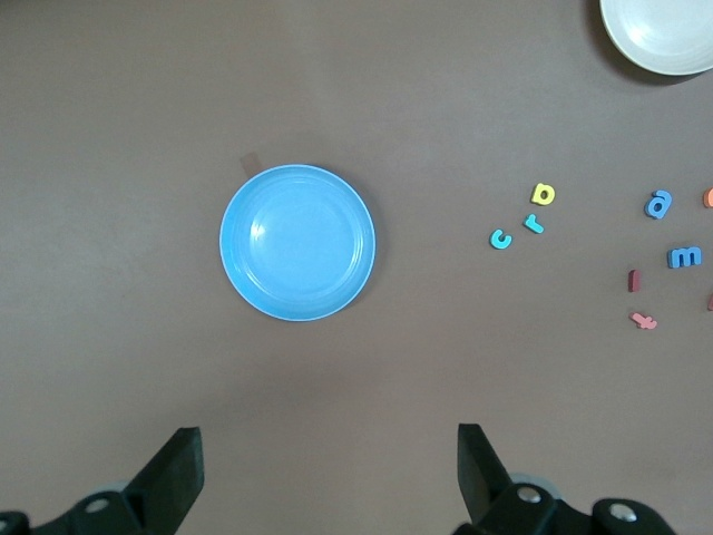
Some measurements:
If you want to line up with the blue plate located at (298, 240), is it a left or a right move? Left
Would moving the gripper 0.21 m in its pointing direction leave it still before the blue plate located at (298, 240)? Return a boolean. True
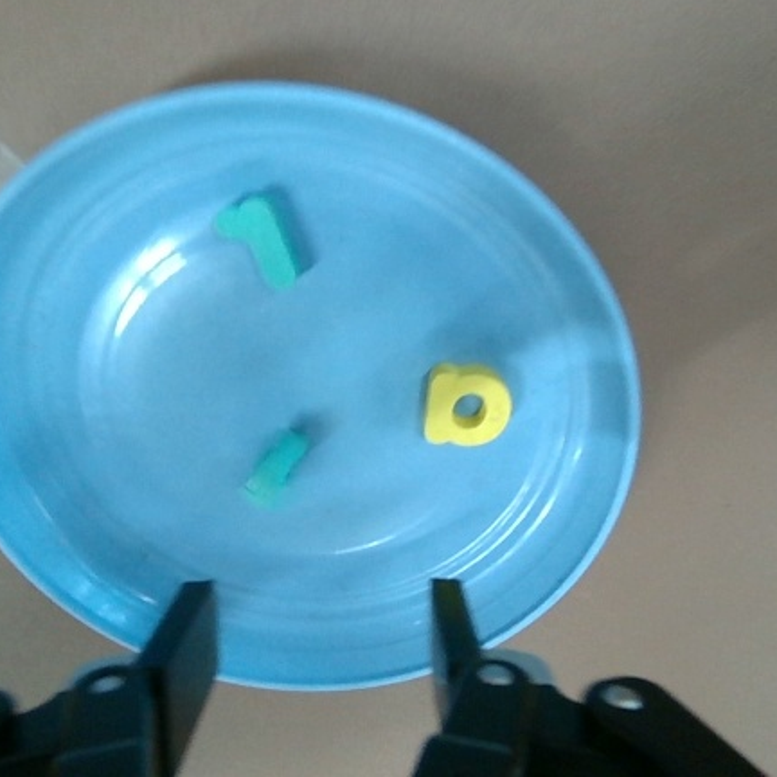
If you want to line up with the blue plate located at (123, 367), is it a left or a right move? Left
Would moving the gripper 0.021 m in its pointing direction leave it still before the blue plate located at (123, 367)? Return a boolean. True
